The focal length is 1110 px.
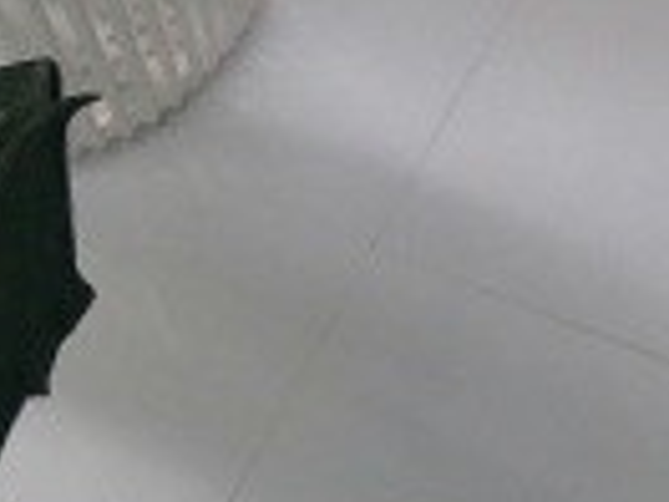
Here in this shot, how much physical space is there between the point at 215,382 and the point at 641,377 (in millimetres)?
83

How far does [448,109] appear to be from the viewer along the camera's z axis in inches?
10.02

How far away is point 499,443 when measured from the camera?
214 millimetres

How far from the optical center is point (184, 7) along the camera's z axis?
0.771ft

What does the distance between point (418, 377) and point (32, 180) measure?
141mm

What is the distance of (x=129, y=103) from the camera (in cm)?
24.8

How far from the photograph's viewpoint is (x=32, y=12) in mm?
210

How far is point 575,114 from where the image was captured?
25.0 centimetres

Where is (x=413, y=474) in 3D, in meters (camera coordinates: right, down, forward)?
(0.015, 0.041, 0.213)

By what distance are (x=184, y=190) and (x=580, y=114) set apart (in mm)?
92

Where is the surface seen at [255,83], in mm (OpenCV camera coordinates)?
(-19, -41, 264)

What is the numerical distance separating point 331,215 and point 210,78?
0.168ft

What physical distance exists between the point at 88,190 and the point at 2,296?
172mm

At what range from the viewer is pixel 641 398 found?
215 millimetres

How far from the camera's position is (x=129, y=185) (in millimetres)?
253

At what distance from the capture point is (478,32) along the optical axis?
26.5cm

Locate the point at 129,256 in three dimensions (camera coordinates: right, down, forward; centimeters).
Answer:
(-4.5, 0.1, 24.4)
